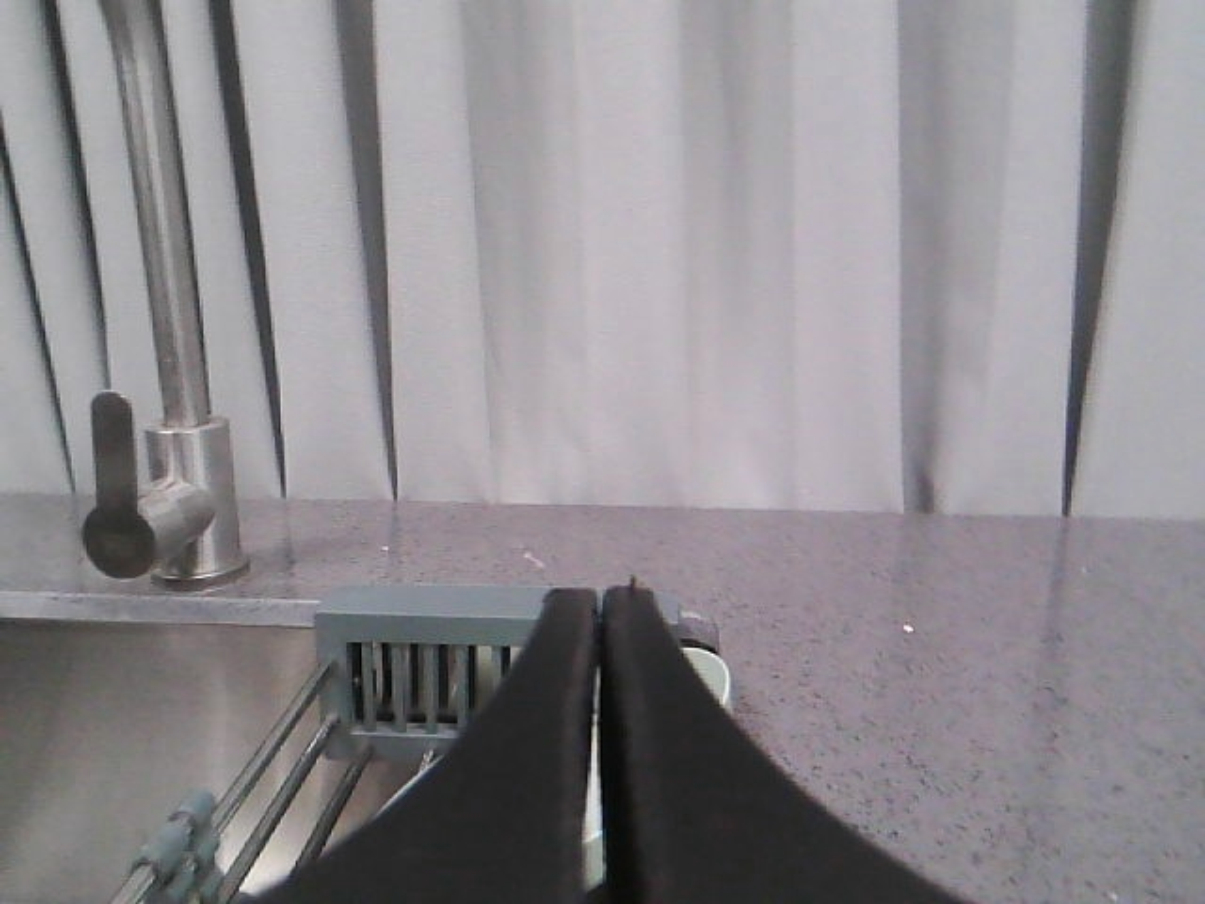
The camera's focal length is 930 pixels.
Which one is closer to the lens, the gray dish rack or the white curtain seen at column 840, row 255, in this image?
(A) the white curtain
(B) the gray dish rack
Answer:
B
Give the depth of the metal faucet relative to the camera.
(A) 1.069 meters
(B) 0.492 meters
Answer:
B
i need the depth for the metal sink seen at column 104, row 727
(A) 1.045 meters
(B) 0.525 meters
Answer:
B
